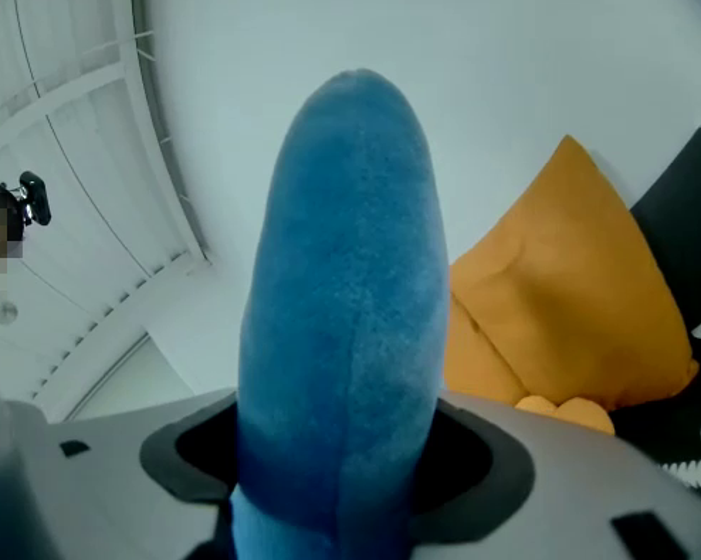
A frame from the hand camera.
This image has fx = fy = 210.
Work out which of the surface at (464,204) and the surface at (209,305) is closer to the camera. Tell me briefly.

I'd say the surface at (464,204).

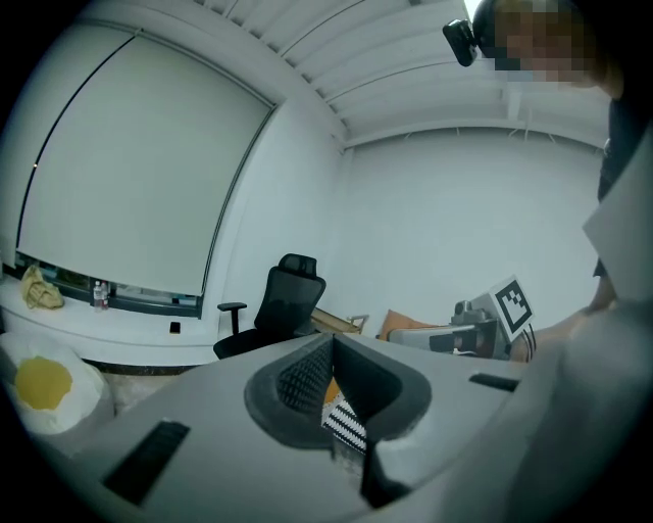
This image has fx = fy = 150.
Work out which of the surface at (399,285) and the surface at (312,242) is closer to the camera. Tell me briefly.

I'd say the surface at (399,285).

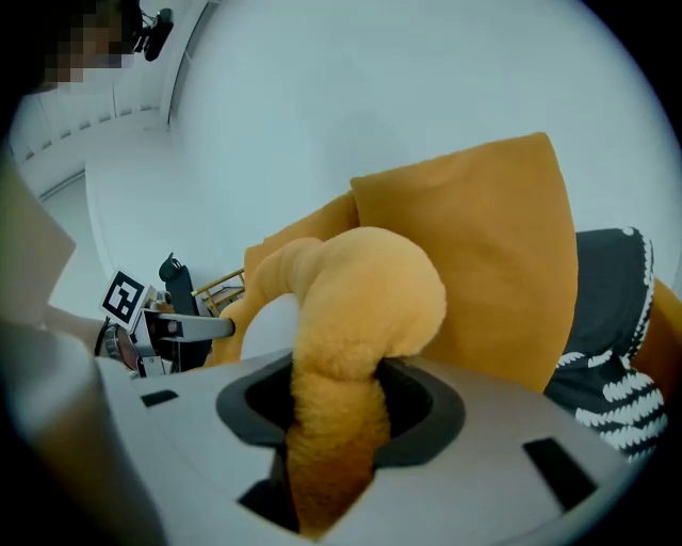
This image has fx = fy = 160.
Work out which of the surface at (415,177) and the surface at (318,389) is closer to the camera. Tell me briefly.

I'd say the surface at (318,389).

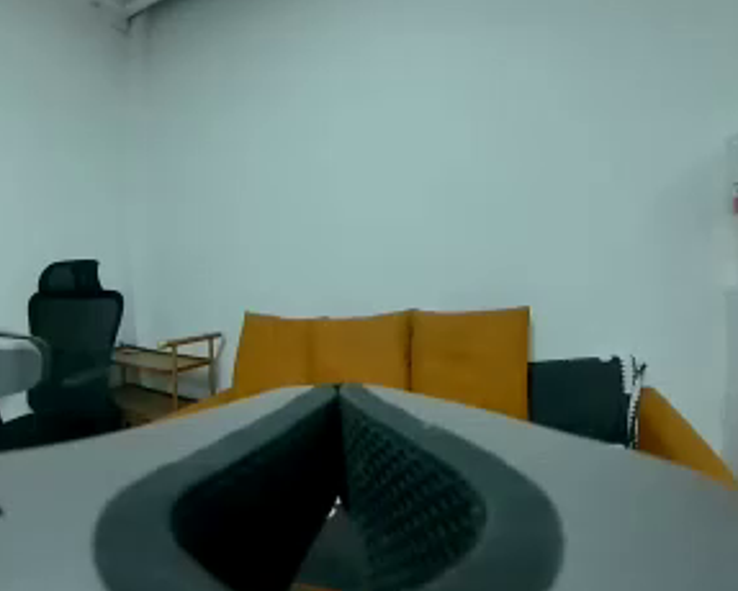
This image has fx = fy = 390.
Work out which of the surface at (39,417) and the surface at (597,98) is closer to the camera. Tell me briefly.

I'd say the surface at (597,98).

